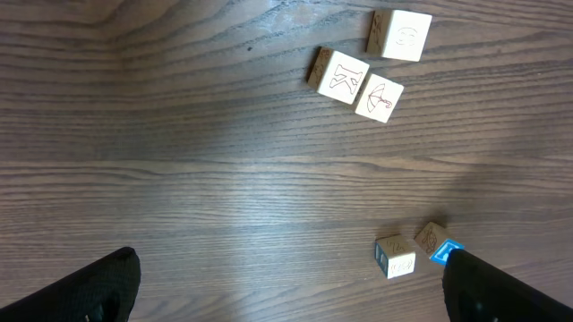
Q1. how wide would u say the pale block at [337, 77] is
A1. Roughly 1.4 inches.

